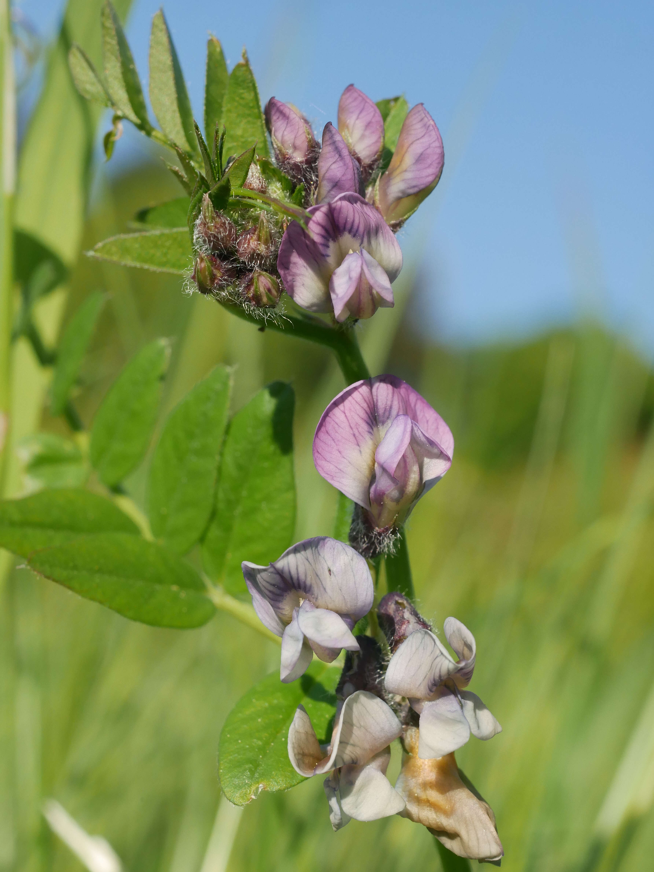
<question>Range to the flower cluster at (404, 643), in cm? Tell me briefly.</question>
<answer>From the lens, the flower cluster at (404, 643) is about 7.4 cm away.</answer>
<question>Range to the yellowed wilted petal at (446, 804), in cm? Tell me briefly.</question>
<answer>From the lens, the yellowed wilted petal at (446, 804) is about 7.6 cm away.</answer>
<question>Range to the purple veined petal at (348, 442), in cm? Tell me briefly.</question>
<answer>From the lens, the purple veined petal at (348, 442) is about 8.1 cm away.</answer>
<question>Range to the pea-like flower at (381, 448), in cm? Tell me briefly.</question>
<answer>From the lens, the pea-like flower at (381, 448) is about 7.9 cm away.</answer>
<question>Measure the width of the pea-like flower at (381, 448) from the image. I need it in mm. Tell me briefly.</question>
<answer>For the pea-like flower at (381, 448), the width is 11 mm.</answer>
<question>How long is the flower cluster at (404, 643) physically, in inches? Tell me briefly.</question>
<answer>The span of the flower cluster at (404, 643) along its longest direction is 1.3 in.</answer>
